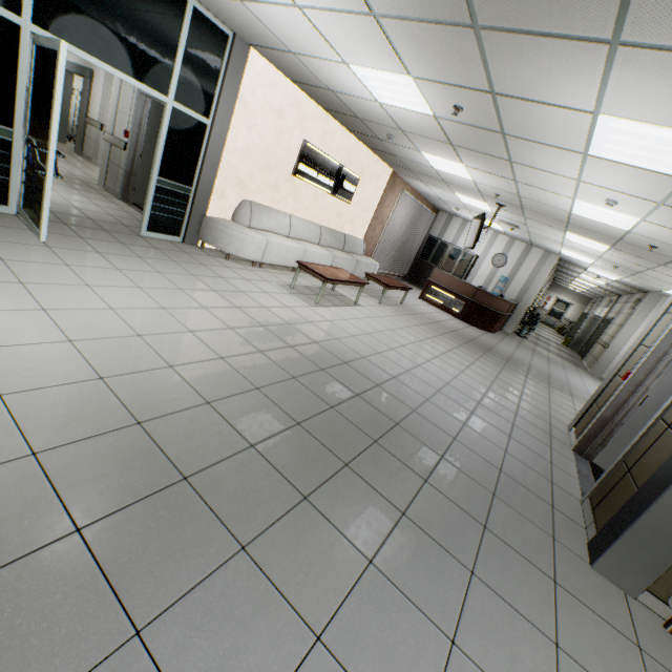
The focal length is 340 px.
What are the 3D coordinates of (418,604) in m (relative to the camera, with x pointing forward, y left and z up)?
(1.74, -0.43, -1.39)

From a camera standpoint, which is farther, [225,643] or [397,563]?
[397,563]

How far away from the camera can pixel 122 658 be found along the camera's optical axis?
1.14 meters

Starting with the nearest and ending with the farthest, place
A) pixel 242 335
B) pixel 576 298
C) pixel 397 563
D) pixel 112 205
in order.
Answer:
pixel 397 563, pixel 242 335, pixel 112 205, pixel 576 298

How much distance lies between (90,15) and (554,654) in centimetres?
701

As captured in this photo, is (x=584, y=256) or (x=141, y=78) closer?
(x=141, y=78)

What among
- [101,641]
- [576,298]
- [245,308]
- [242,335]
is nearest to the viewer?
[101,641]

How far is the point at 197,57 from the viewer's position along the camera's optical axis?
488 centimetres

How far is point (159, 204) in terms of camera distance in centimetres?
550

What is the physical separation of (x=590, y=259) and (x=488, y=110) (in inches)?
348

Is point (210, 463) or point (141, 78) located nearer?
point (210, 463)

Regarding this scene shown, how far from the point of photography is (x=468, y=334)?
374 inches

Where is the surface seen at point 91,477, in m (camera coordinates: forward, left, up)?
(1.65, 1.20, -0.69)

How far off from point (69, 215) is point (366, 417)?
5261 millimetres

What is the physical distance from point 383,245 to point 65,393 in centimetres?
1106

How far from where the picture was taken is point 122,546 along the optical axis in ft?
4.72

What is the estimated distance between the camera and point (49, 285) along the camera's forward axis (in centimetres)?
306

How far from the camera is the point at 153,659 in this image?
3.84ft

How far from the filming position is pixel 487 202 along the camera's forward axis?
8.74 meters

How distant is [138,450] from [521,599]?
242cm

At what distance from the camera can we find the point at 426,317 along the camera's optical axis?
9227 millimetres

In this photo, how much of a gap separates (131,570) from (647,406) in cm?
543

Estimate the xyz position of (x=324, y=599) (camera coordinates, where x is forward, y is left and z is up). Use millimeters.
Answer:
(1577, 52, -1235)
